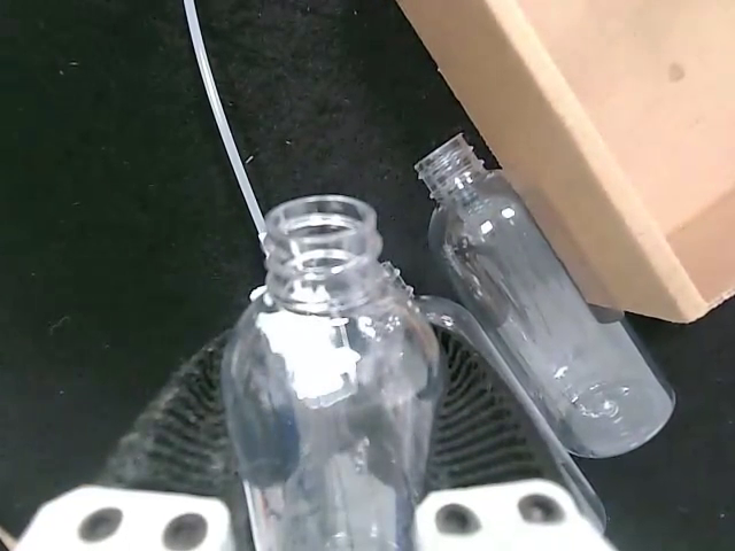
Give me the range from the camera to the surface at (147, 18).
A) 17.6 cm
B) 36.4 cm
A) 17.6 cm
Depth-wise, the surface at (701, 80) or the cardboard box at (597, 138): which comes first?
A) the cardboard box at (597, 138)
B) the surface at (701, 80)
A) the cardboard box at (597, 138)
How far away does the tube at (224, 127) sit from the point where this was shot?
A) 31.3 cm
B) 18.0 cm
B) 18.0 cm
